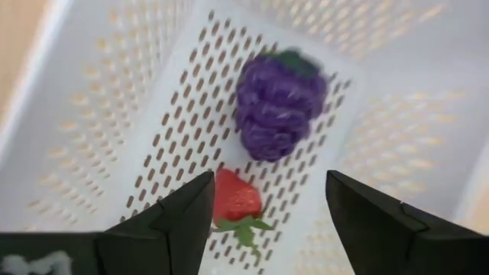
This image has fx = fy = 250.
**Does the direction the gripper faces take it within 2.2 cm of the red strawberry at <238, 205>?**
nope

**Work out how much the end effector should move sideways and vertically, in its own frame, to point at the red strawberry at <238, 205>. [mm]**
left 15; down 31

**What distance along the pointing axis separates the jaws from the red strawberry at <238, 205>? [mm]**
26

